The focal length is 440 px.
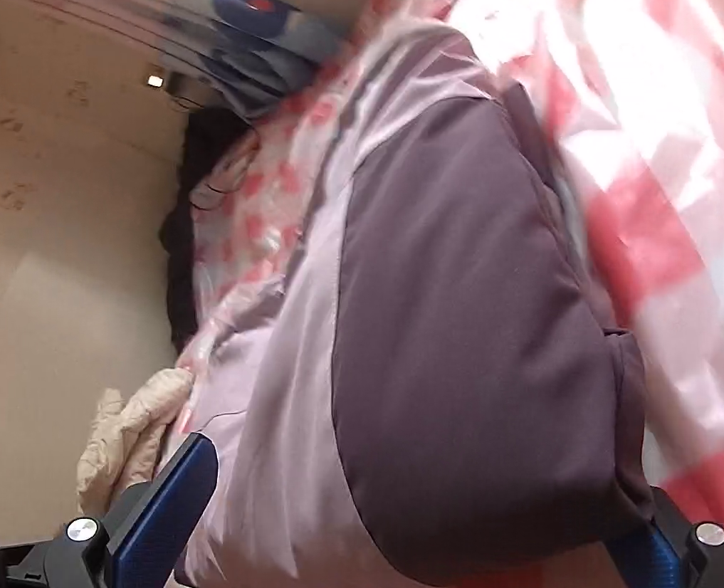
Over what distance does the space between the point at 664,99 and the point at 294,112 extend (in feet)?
3.128

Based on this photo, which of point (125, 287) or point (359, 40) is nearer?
point (359, 40)

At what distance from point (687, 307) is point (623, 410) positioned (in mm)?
55

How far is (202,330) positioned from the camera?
83.7 centimetres

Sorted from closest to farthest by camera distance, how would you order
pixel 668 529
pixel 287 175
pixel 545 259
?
pixel 668 529 < pixel 545 259 < pixel 287 175

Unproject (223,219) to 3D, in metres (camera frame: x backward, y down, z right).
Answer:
(-0.991, -0.177, -0.328)

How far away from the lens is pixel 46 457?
777 mm

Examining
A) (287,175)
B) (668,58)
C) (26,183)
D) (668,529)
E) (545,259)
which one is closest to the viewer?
(668,529)

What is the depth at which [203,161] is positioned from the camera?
1.102 metres

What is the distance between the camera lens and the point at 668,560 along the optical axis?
2.22 inches

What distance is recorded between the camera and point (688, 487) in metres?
0.087

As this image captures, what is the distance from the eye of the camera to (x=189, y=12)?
0.829 meters

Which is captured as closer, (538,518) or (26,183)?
(538,518)

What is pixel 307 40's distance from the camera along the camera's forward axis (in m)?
0.905

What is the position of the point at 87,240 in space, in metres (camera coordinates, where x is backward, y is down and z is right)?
(-1.107, -0.164, -0.810)

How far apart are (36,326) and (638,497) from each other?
1236 millimetres

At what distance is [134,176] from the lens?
129.3cm

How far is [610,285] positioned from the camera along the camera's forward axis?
0.448 ft

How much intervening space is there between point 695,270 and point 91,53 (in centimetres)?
151.5

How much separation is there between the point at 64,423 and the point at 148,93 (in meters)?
0.981

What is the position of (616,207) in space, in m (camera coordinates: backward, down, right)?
(-0.141, -0.033, 0.094)

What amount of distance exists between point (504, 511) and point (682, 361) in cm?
7.2
